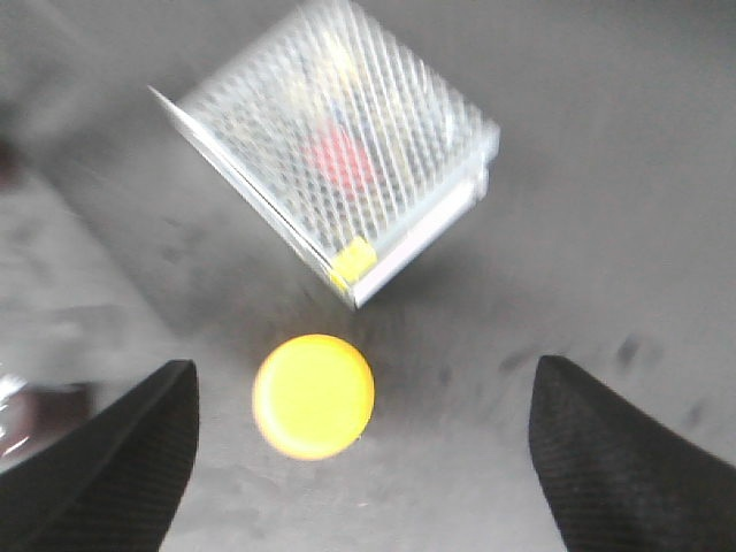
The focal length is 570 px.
Input: Note to self: check how much farther the spot at 121,146 is from the camera than the spot at 342,206. I need it in cm.
Output: 4.5 cm
Input: From this vantage point, how far off is the spot at 263,297 in cm?
Output: 27.3 cm
Input: I need to know if the spot at 363,384 is closer than 24 cm to the camera. Reply YES or NO.
Output: YES
Input: depth from camera for the spot at 664,280
I need it in cm.
Output: 28.3 cm
Input: What's the depth to the spot at 262,434 in cm?
Output: 25.7 cm
Input: What depth would a depth sensor at the camera report for the spot at 51,142 in cm?
Output: 29.1 cm
